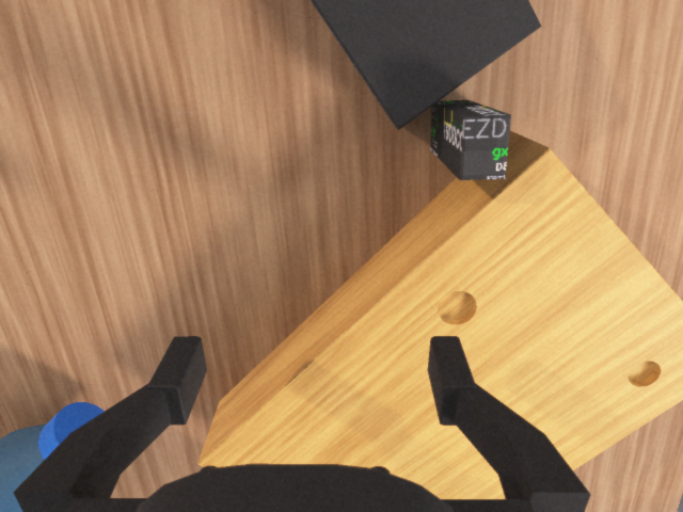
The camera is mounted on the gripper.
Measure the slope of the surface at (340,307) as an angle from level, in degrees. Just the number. 90
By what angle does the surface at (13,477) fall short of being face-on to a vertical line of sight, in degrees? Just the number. 40
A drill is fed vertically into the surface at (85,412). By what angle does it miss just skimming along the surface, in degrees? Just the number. 0
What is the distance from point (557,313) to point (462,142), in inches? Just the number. 3
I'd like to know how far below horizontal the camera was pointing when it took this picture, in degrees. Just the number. 67
